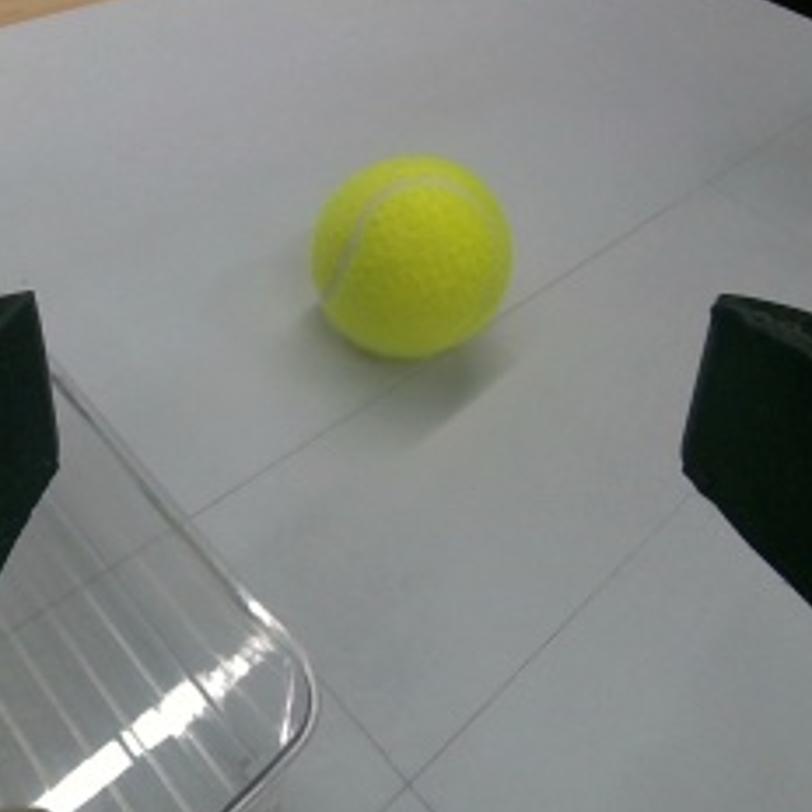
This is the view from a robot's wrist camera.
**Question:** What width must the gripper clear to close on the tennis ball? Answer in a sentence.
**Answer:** It's about 6.2 cm across.

